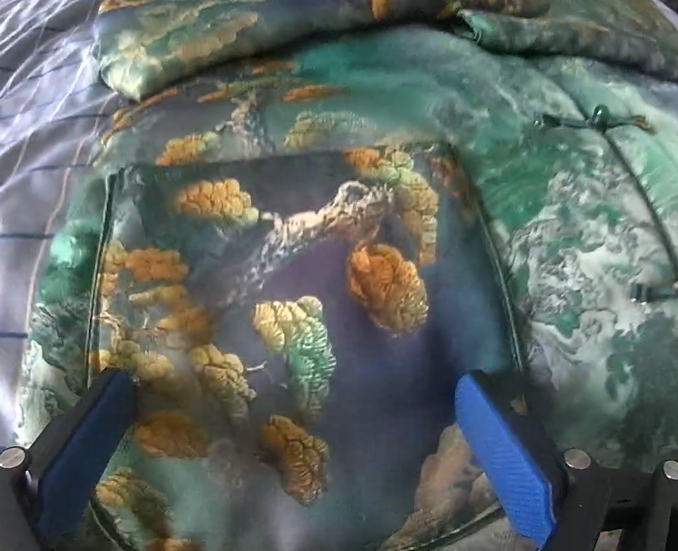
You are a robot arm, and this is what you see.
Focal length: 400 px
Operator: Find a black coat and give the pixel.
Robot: not in this picture
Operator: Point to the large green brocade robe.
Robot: (x=585, y=236)
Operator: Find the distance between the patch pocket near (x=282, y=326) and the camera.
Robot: 11.4 cm
